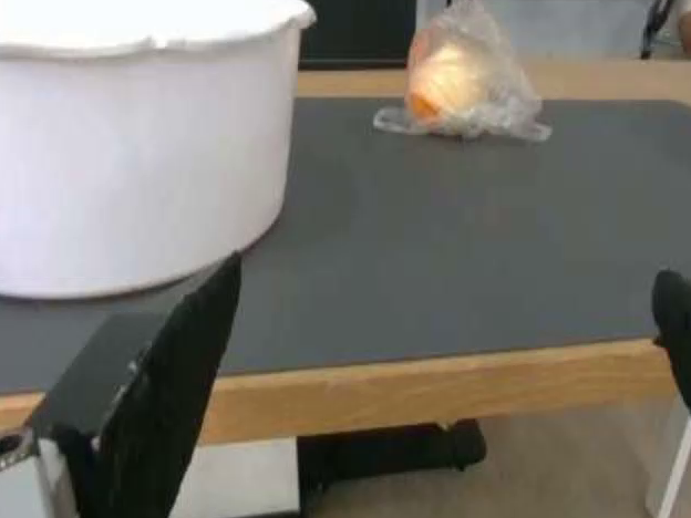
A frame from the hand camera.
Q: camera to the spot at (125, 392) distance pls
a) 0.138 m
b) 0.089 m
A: b)
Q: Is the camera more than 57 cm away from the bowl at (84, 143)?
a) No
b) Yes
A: a)
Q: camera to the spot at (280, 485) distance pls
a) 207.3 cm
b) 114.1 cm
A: b)
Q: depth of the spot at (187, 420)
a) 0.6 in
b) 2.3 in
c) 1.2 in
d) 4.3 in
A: d)
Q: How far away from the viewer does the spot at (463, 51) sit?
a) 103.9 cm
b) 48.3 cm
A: b)
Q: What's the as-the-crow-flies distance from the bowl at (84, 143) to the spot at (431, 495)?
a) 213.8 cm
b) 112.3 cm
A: b)
